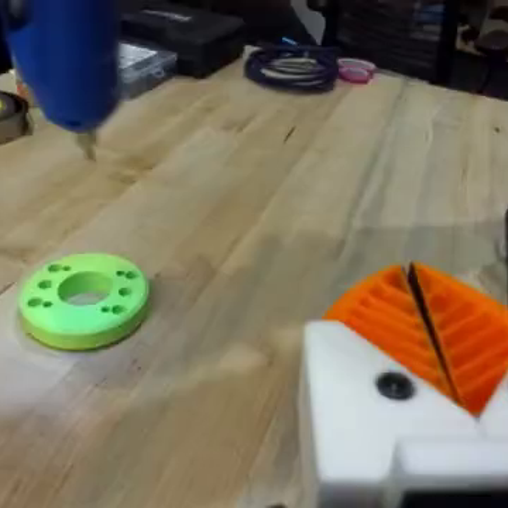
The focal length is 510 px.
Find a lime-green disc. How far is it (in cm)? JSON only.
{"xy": [85, 294], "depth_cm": 39.2}
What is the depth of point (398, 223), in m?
0.529
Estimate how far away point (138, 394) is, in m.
0.329
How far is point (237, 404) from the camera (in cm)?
33.2
